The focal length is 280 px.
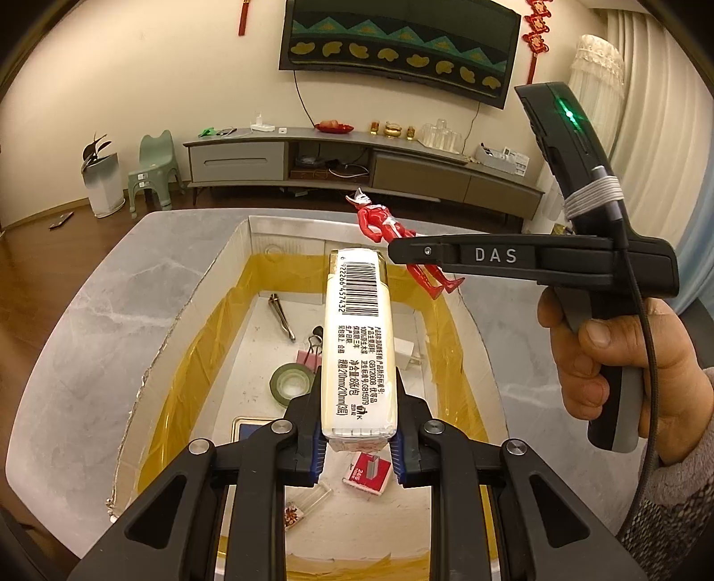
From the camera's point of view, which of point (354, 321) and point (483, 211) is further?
point (483, 211)

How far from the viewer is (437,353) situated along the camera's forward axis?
27.8 centimetres

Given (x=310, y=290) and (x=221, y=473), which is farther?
(x=310, y=290)

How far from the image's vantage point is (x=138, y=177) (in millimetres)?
1189

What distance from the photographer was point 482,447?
0.073m

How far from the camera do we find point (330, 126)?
4.508ft

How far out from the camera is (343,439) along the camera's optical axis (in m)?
0.072

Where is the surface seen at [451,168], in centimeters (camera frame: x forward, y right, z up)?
(137.0, 54.0, 76.7)

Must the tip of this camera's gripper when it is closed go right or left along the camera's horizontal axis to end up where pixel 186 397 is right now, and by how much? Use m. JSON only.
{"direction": "left", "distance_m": 0.133}

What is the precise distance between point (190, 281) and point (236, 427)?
250mm

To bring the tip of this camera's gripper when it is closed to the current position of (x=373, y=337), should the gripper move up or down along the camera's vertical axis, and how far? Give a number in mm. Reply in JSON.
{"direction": "up", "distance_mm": 23}

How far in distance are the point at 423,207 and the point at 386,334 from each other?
1.756 meters

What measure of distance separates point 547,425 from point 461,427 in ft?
0.593

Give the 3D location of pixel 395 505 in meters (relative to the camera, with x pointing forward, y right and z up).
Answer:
(0.197, 0.034, -0.182)

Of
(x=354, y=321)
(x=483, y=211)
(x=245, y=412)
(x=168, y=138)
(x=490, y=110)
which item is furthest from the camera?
(x=483, y=211)

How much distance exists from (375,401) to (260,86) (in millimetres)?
1899

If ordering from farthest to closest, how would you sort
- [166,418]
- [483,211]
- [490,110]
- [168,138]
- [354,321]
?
[483,211]
[490,110]
[168,138]
[166,418]
[354,321]

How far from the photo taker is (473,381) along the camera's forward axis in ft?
0.630

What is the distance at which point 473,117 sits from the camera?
1425mm

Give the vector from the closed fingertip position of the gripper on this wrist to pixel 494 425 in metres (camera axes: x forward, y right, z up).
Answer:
(0.021, 0.090, -0.045)

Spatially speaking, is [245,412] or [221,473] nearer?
[221,473]

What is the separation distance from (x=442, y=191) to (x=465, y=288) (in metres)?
1.254

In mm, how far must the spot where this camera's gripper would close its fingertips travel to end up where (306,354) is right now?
167

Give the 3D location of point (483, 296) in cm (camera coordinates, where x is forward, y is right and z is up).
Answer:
(42.9, 21.3, 1.1)

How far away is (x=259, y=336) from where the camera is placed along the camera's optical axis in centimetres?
31.4

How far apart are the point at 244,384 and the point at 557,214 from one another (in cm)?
204.5

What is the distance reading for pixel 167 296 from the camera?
1.114ft
